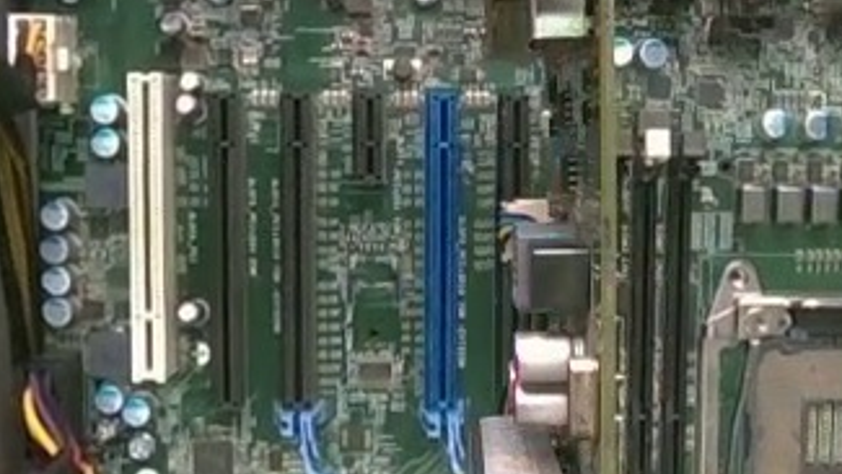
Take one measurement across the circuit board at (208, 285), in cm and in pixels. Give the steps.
True size ≈ 12.6 cm
Opposite edges: (49, 293), (494, 272)
Size in the image = √((494 − 49)² + (293 − 272)²) = 445 px
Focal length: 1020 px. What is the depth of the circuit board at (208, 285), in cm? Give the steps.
Distance = focal length × true size / size in the image = 1020 × 12.6 / 445 = 28.9 cm
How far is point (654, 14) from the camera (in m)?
0.30
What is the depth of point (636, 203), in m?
0.30
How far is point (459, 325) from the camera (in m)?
0.30
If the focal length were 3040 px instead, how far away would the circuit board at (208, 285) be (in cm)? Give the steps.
Distance = focal length × true size / size in the image = 3040 × 12.6 / 445 = 86.1 cm
